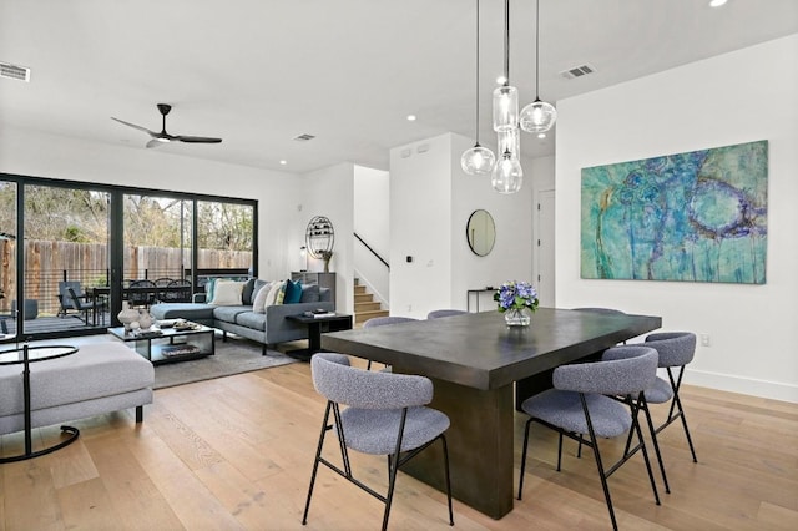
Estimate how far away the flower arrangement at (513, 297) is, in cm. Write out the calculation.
Edge pixels: (493, 297), (538, 297)
Real span ≈ 28.0 cm
Span in pixels = 538 - 493 = 45 px
Focal length ≈ 430 px
Depth = focal length × real span / span in pixels = 430 × 28.0 / 45 = 267.6 cm
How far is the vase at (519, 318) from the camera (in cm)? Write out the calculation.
Edge pixels: (504, 317), (531, 317)
Real span ≈ 17.3 cm
Span in pixels = 531 - 504 = 27 px
Depth = focal length × real span / span in pixels = 430 × 17.3 / 27 = 275.5 cm
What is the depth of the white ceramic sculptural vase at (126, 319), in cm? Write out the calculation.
Edge pixels: (126, 304), (126, 330)
Real span ≈ 28.7 cm
Span in pixels = 330 - 304 = 26 px
Depth = focal length × real span / span in pixels = 430 × 28.7 / 26 = 474.7 cm
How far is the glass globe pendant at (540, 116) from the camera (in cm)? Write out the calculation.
Edge pixels: (519, 116), (557, 116)
Real span ≈ 24.8 cm
Span in pixels = 557 - 519 = 38 px
Depth = focal length × real span / span in pixels = 430 × 24.8 / 38 = 280.6 cm
